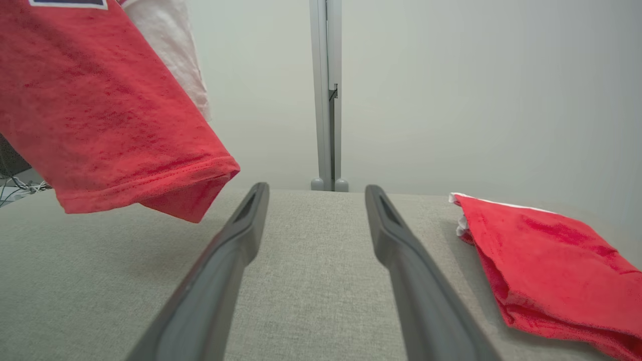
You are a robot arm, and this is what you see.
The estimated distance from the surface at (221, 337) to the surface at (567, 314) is 23 cm.
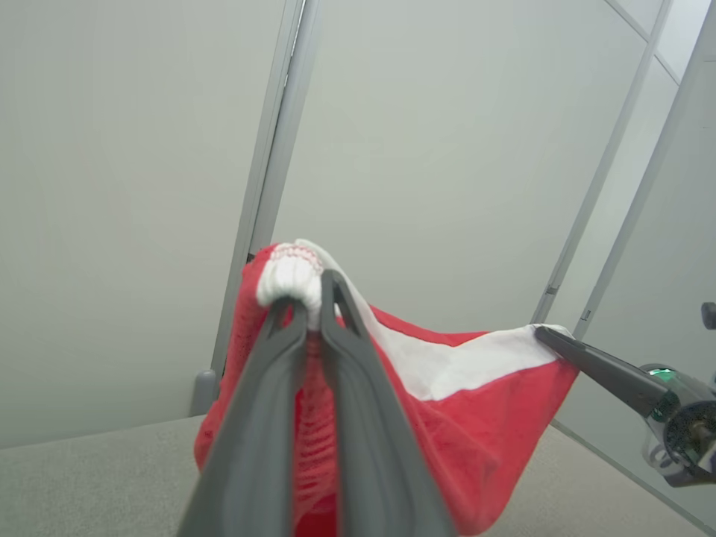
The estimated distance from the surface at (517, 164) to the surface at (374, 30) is 55 cm.
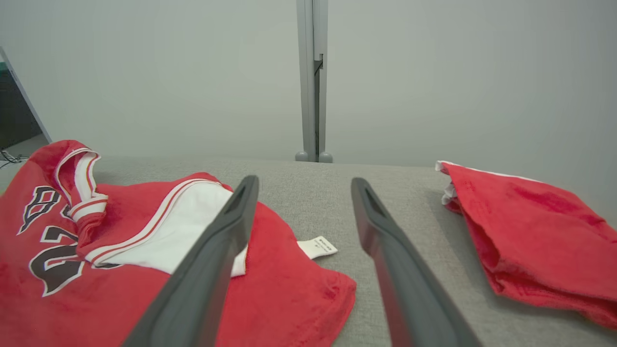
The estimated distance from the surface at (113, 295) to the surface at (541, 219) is 34 cm.
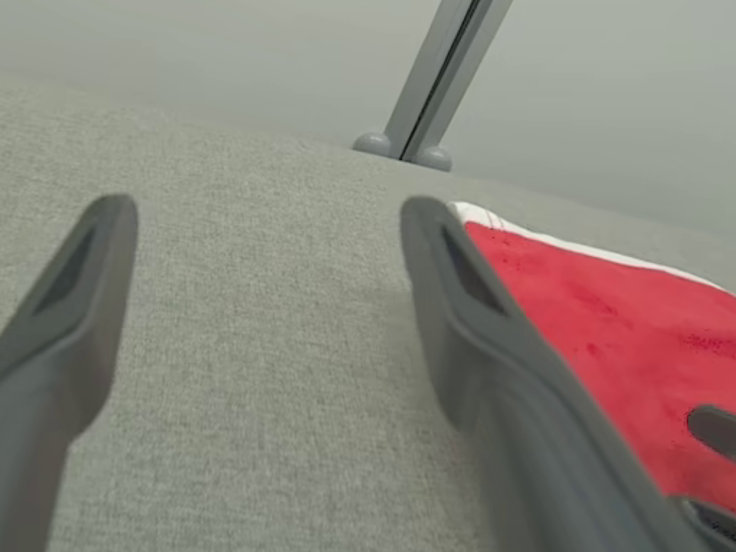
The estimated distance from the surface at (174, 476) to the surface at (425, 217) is 14 cm.
